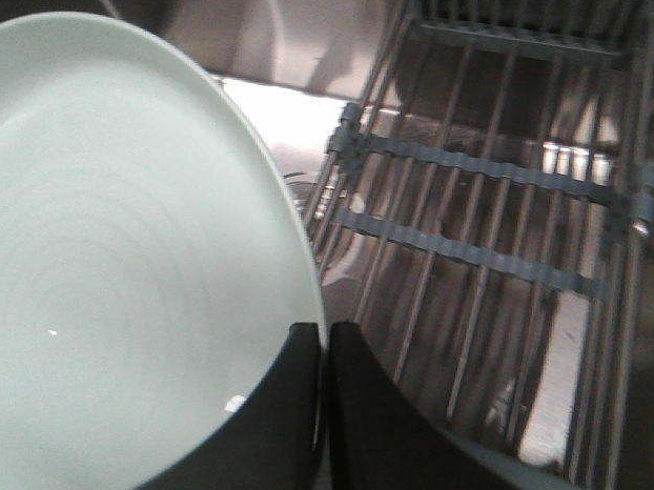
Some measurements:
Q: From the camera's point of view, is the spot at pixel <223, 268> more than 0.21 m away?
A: Nope
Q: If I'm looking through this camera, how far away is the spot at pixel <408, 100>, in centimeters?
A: Roughly 41.6 cm from the viewpoint.
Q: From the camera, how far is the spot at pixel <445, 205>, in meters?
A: 0.379 m from the camera.
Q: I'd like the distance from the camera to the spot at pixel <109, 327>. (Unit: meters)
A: Close to 0.158 m.
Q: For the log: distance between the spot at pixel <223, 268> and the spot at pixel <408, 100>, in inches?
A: roughly 12.1 in
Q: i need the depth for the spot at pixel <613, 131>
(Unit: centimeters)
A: It's 38.8 cm away.
